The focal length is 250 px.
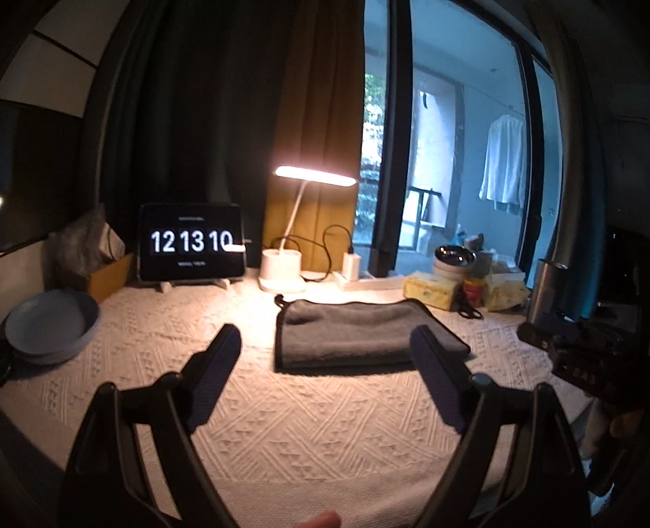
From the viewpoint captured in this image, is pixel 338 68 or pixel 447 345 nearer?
pixel 447 345

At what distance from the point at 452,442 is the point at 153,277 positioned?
0.575 metres

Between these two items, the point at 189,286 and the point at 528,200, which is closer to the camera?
the point at 189,286

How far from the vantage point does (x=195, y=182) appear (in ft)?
1.712

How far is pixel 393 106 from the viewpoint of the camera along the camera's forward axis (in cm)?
66.5

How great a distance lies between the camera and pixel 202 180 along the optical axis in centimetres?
52.0

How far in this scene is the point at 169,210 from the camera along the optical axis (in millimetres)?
479

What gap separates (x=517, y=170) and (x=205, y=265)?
2.092 metres

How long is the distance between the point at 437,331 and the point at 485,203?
2236 millimetres

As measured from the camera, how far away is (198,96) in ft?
1.461

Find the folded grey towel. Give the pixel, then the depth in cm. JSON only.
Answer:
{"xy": [361, 337], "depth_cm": 36.6}

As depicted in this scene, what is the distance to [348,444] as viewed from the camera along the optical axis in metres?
0.189

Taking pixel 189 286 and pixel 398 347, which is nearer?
pixel 398 347

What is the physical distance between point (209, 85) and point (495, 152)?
2.135m

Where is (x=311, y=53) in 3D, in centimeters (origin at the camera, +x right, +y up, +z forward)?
(-2.8, 51.0, 44.7)

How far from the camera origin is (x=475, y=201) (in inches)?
81.47

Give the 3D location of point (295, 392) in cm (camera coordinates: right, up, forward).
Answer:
(-3.2, -14.9, 25.6)

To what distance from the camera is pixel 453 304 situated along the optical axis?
521mm
